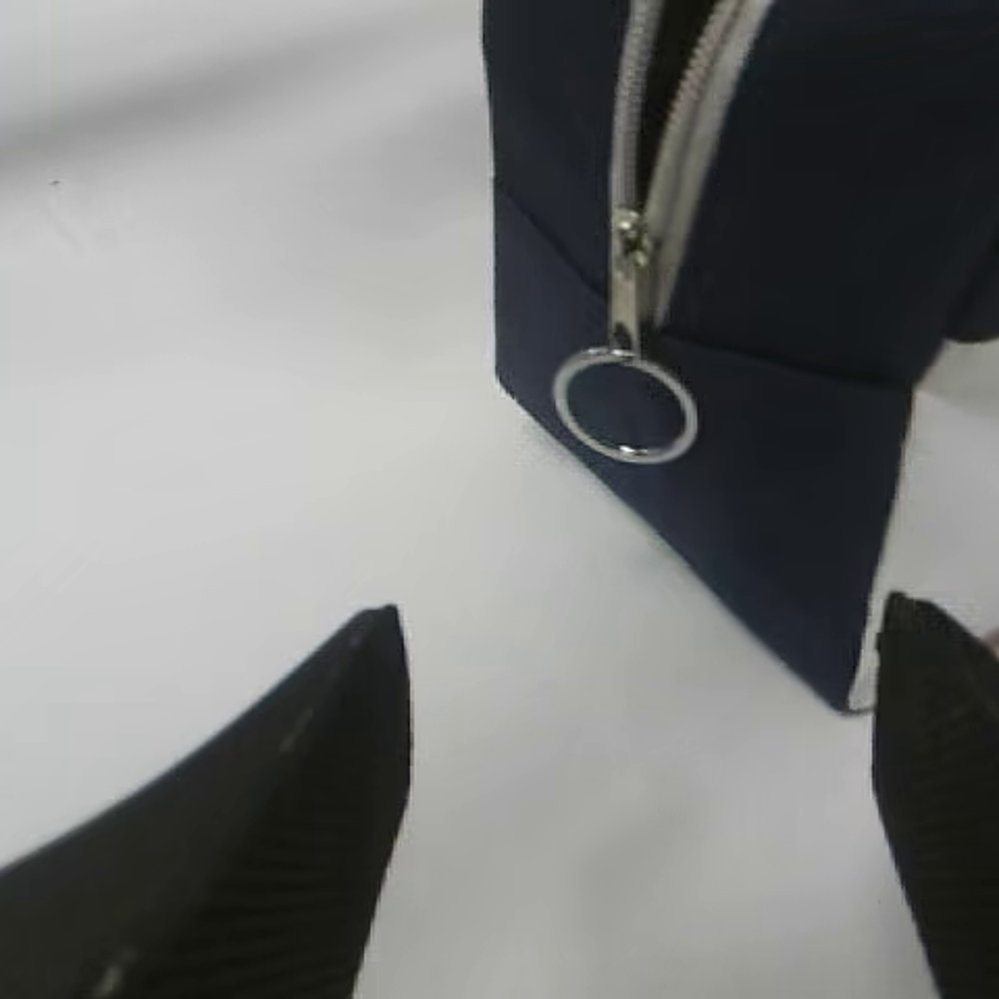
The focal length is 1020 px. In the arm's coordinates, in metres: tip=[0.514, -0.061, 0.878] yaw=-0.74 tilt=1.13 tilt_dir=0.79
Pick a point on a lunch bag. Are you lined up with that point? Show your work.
Lunch bag: at (908, 296)
Spot straight below the gripper: (574, 961)
Offset right in the image ~ 0.045 m
Offset up in the image ~ 0.069 m
Image right, in the arm's axes = (cos(yaw), sin(yaw)) = (cos(-0.74), sin(-0.74)) = (0.738, -0.674)
Image up, in the arm's axes = (-sin(yaw), cos(yaw)) = (0.674, 0.738)
Move = offset right * image right + offset up * image up = 0.045 * (0.738, -0.674) + 0.069 * (0.674, 0.738) = (0.080, 0.021) m
New position = tip + move = (0.514, -0.061) + (0.080, 0.021) = (0.594, -0.040) m
Length of the move = sqrt(0.080**2 + 0.021**2) = 0.083 m
Lined up (within 0.02 m)? 0.083 >= 0.02, so no
